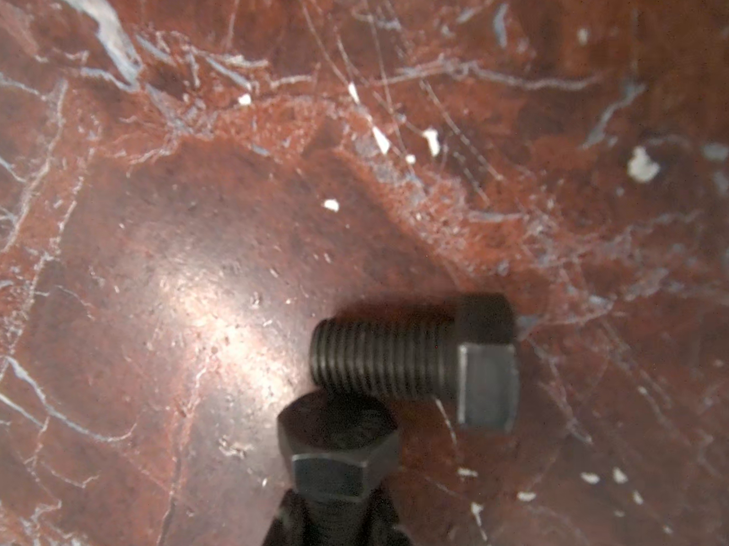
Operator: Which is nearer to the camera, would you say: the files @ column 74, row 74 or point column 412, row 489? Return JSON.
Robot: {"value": null}
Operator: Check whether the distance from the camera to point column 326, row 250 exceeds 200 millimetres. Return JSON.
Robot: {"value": false}
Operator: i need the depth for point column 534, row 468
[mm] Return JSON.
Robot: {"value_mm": 91}
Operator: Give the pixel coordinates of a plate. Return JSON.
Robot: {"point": null}
